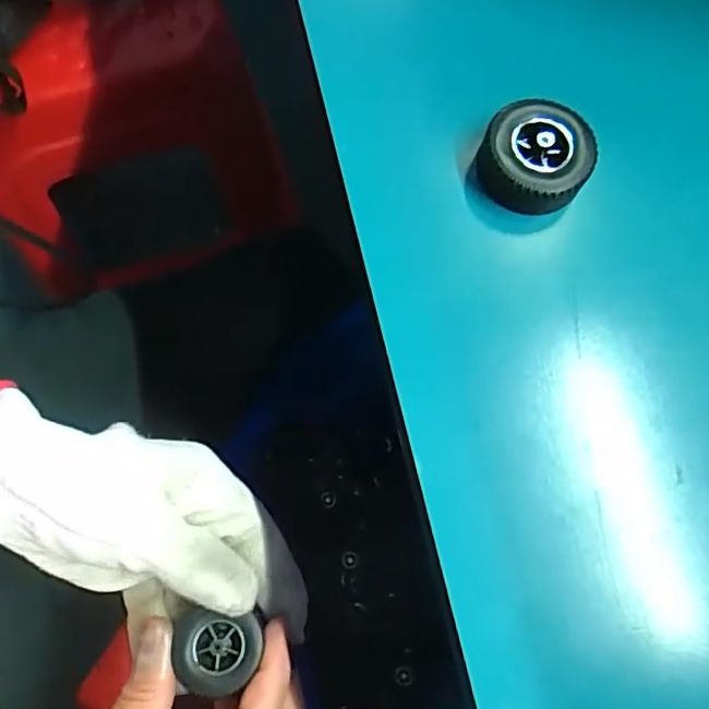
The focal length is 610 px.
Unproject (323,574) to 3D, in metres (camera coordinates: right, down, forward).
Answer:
(-0.043, 0.303, 0.842)

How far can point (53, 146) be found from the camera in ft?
1.85

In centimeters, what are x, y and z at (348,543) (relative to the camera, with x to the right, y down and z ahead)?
(-0.8, 26.4, 85.3)

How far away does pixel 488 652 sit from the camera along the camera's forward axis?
0.62 meters

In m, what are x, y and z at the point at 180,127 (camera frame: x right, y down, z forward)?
(-0.168, -0.219, 0.588)

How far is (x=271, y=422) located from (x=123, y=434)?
1.910ft

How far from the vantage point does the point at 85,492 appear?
0.790 ft

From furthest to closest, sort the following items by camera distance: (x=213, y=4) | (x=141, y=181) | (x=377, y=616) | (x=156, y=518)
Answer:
(x=377, y=616), (x=141, y=181), (x=213, y=4), (x=156, y=518)

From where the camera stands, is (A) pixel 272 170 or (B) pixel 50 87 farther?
(A) pixel 272 170

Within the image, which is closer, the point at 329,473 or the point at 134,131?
the point at 134,131

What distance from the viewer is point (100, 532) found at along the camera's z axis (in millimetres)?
234

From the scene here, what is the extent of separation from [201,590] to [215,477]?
4.8 centimetres

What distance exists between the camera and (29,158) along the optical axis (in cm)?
56.3

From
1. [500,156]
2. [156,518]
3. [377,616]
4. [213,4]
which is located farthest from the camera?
[377,616]

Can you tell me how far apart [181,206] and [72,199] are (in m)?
0.11

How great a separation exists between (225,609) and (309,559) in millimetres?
628

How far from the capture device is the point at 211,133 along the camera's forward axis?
606mm

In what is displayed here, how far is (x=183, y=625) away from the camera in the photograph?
253 millimetres

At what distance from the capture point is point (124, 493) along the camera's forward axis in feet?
0.81

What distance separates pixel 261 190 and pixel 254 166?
2.9 centimetres

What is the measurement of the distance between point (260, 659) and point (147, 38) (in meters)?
0.53

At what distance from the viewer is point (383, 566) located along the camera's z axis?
2.751 feet

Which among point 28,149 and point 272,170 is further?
point 272,170
